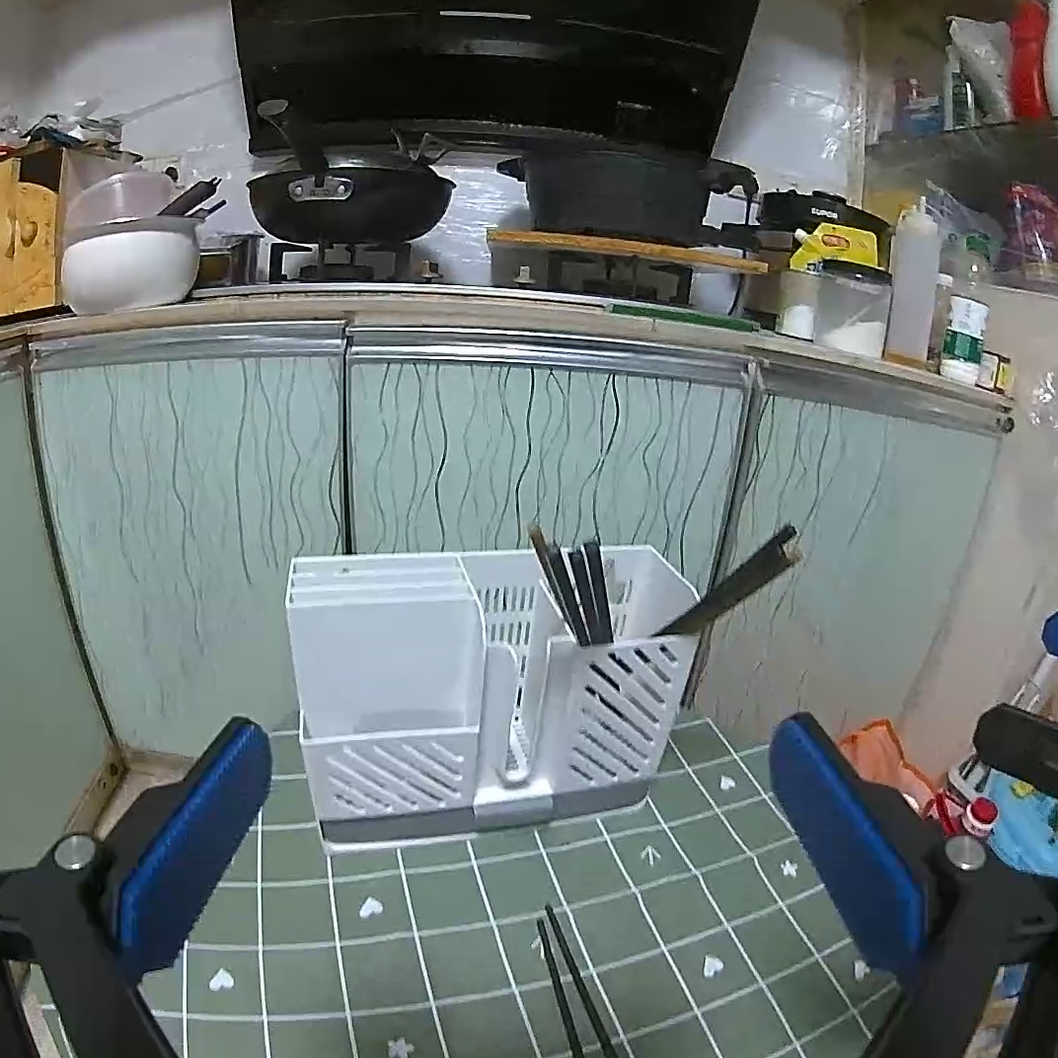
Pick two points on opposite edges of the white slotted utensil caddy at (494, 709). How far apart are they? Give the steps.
Physical size ≈ 17.9 cm
Opposite edges: (489, 552), (499, 825)
Size in pixels = √((499 − 489)² + (825 − 552)²) = 273 px
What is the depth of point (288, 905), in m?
0.32
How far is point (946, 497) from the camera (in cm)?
69.2
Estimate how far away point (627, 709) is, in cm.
36.8
